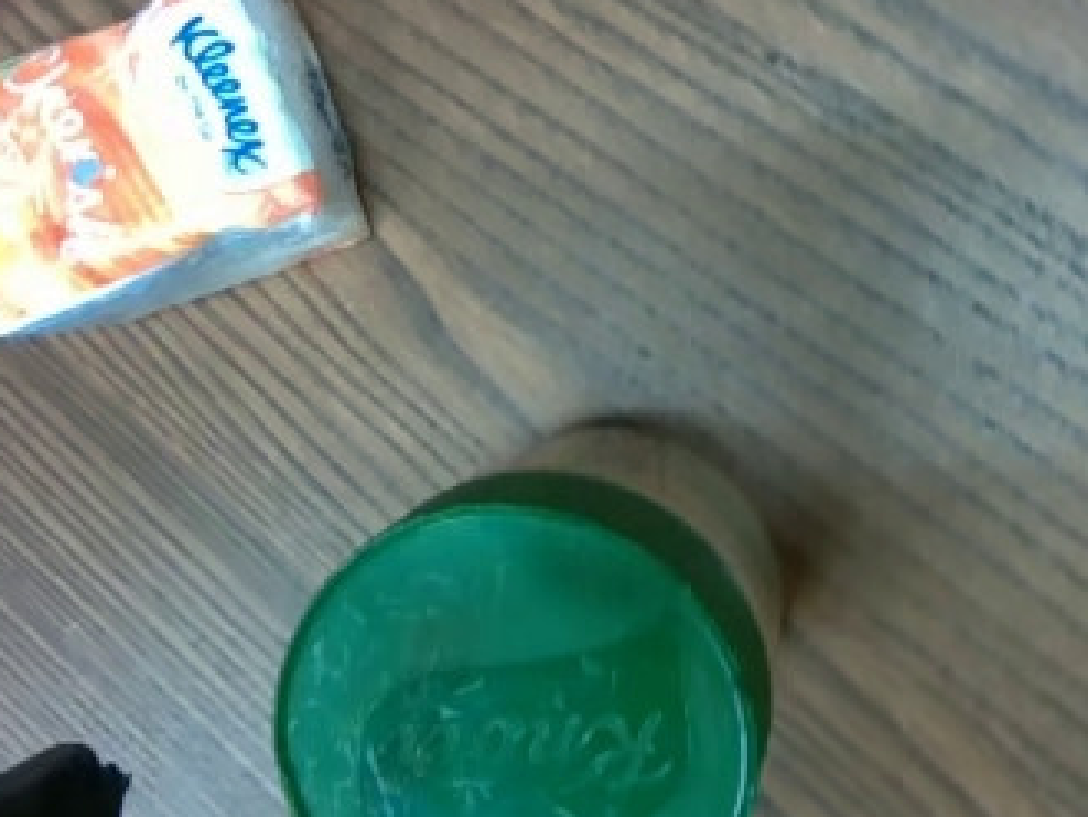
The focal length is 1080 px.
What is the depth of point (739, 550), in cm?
17.6
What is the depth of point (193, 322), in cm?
22.9
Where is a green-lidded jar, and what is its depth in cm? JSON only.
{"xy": [527, 679], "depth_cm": 13.4}
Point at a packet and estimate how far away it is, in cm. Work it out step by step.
Pixel: (137, 153)
Edge pixels: (90, 34), (182, 300)
Size in pixels = sqrt((182 - 90)**2 + (300 - 34)**2) = 281 px
True size ~ 5.1 cm
Depth = focal length * true size / size in pixels = 1080 * 5.1 / 281 = 19.6 cm
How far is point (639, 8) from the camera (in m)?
0.211
